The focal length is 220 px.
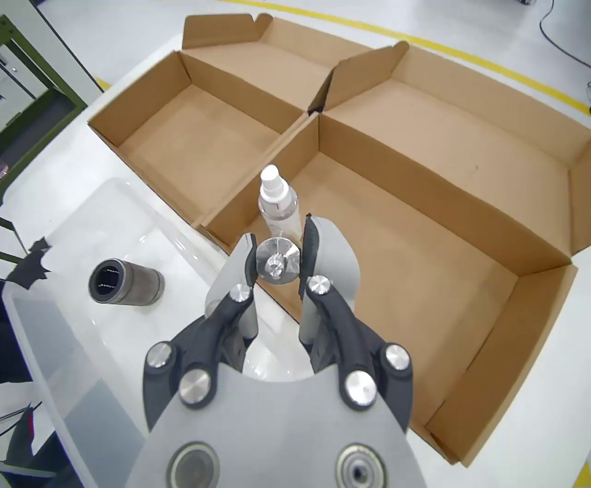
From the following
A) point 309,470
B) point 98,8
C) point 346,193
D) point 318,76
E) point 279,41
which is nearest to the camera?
point 309,470

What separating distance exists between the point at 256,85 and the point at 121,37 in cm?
263.9

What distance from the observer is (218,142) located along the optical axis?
376mm

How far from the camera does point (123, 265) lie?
247 millimetres

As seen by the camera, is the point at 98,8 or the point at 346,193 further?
the point at 98,8

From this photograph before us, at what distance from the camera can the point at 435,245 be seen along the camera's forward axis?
0.27 metres

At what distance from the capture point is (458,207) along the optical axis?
0.24 metres

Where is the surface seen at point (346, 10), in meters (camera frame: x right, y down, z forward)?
(0.435, -1.588, 1.453)

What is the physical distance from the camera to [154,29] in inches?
70.51

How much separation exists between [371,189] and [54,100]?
134.6 cm

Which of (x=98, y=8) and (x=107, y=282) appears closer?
(x=107, y=282)

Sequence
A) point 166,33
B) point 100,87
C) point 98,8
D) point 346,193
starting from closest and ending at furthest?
point 346,193, point 100,87, point 166,33, point 98,8

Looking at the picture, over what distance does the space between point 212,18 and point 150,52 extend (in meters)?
1.86

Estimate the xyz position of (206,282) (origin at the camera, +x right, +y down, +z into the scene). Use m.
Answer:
(-0.108, 0.064, 0.298)

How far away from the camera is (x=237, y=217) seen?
0.931 feet

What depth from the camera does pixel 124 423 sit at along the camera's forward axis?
25.3 cm

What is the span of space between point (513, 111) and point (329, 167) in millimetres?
283

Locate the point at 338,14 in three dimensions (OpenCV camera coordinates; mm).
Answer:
(377, -1556, 1452)

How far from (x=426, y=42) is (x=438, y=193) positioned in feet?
5.39

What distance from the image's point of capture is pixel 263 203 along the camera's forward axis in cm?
20.3

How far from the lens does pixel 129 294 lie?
25.0 centimetres

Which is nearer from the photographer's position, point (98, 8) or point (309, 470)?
point (309, 470)

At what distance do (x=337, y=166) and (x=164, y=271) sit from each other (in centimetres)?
29.3
